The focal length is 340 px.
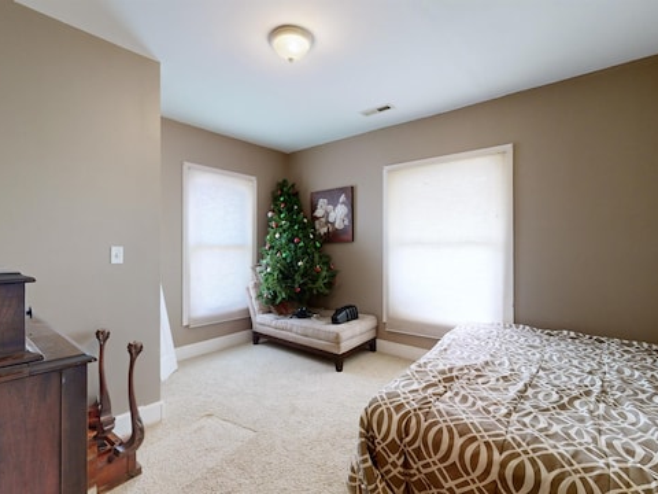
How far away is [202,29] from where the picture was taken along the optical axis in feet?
6.78

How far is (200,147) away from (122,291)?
206cm

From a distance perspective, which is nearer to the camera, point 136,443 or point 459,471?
point 459,471

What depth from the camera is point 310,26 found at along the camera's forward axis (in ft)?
6.75

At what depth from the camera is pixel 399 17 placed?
1995 mm

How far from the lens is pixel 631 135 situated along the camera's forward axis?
251cm

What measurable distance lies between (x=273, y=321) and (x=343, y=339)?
36.3 inches

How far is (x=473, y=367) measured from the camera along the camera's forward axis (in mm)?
1877

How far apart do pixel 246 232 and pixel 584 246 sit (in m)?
3.38

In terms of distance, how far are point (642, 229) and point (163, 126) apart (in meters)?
4.13

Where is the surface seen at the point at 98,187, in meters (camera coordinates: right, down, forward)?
(-1.43, -0.37, 2.08)

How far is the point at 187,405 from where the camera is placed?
2534 millimetres

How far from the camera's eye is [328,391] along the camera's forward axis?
279 centimetres

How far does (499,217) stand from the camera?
121 inches

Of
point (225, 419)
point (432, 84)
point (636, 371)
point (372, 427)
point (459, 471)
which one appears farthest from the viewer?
point (432, 84)

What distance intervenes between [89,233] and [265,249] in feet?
7.21

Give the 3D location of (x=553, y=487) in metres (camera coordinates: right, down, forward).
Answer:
(0.70, 0.76, 1.09)

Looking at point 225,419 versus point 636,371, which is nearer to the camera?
point 636,371

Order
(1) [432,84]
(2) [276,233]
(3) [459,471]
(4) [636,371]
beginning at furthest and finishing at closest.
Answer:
(2) [276,233] > (1) [432,84] > (4) [636,371] > (3) [459,471]

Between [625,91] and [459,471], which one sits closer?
[459,471]

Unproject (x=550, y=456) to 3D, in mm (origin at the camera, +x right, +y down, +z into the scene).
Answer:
(730, 691, 1150)

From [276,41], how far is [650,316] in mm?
3129

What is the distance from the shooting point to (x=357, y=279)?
4047 mm
